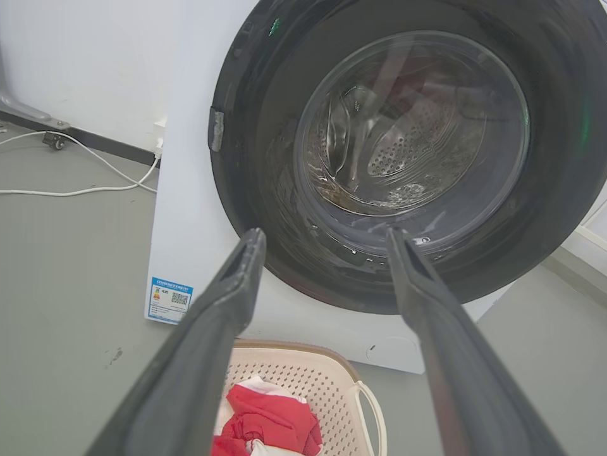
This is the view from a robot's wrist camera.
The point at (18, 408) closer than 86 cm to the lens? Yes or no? yes
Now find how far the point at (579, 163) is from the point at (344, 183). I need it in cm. roughly 30.6 cm
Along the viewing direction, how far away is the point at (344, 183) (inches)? Approximately 18.6 in.
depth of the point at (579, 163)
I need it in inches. It's 13.5 in away.
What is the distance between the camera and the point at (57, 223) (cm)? 80.2 cm, roughly.
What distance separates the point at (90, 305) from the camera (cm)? The point at (90, 305) sits about 65.7 cm away.
